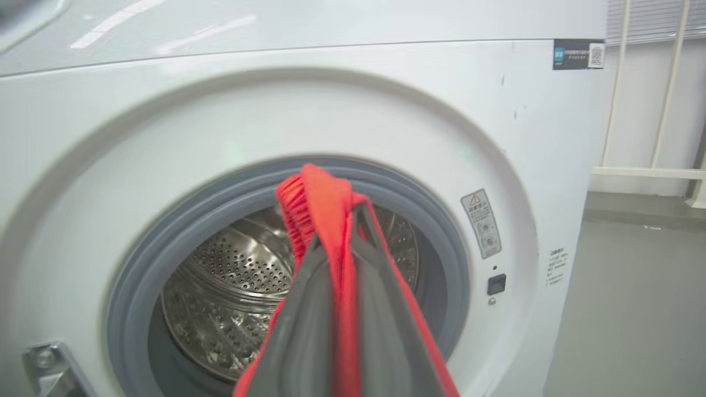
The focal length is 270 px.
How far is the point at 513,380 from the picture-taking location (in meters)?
0.342

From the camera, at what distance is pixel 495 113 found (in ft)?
0.740

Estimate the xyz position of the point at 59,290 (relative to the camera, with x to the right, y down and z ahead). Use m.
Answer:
(-0.210, 0.072, 0.186)

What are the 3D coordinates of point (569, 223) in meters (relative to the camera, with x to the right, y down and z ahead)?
(0.237, 0.035, 0.290)

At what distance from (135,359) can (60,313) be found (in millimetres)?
66

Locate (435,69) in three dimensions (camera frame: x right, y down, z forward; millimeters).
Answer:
(63, -91, 202)

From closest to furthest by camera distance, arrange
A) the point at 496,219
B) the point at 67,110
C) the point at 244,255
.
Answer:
1. the point at 67,110
2. the point at 496,219
3. the point at 244,255

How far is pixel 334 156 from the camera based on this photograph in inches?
8.47

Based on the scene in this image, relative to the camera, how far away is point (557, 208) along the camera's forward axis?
0.909 ft

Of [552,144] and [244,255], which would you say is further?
[244,255]

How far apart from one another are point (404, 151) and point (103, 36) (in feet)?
0.690

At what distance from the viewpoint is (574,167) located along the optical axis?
10.61 inches

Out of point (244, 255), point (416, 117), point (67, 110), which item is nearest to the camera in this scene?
point (67, 110)

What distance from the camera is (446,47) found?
20.1 centimetres

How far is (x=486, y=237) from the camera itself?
0.286 m

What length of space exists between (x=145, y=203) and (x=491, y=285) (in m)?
0.340

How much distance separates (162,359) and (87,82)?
0.258 metres

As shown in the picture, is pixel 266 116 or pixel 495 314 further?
pixel 495 314

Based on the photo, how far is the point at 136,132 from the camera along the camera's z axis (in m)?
0.174

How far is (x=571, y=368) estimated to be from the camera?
0.662 m

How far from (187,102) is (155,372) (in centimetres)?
23.8

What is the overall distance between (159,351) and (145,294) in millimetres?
101
